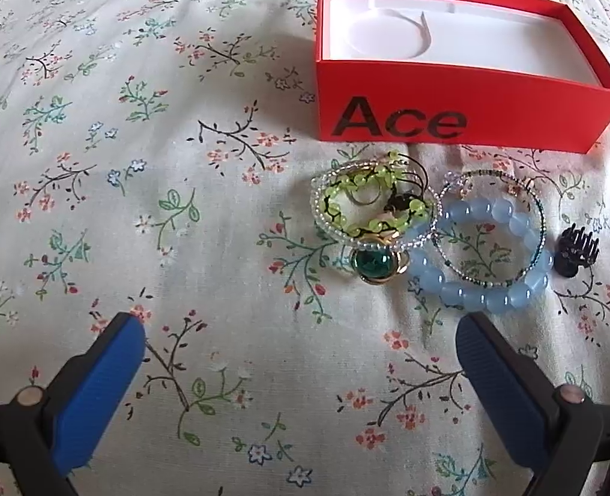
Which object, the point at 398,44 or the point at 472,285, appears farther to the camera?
the point at 398,44

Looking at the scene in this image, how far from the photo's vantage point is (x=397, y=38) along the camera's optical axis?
18.2cm

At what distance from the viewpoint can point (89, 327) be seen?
15.0 centimetres

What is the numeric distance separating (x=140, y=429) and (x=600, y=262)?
24.1 cm

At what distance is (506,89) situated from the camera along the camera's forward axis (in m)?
0.15

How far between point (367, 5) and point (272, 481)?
0.829ft

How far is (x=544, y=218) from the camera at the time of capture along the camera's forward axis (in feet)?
0.54

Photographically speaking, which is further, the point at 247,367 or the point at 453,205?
the point at 453,205

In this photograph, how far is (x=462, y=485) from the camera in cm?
12.0

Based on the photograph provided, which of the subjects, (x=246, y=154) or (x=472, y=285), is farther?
(x=246, y=154)

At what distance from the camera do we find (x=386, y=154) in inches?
7.59

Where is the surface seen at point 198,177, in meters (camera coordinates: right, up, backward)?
(-0.054, 0.036, -0.181)

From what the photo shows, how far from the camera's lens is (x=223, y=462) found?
0.13 m

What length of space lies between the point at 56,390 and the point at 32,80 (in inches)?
11.15

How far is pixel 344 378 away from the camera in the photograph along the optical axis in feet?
0.47

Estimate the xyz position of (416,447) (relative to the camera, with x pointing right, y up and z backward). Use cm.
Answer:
(4.5, -8.2, -13.0)

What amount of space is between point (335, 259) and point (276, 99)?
0.10m

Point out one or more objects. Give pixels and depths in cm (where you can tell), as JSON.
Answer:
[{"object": "pale blue bead bracelet", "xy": [512, 296]}, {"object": "flowered bedspread", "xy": [193, 255], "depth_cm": 16.9}, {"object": "thin beaded bangle", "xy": [542, 207]}, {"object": "green-stone ring", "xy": [373, 263]}, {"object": "green bead bracelet", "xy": [332, 207]}, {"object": "open red box", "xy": [457, 116], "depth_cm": 17.0}]
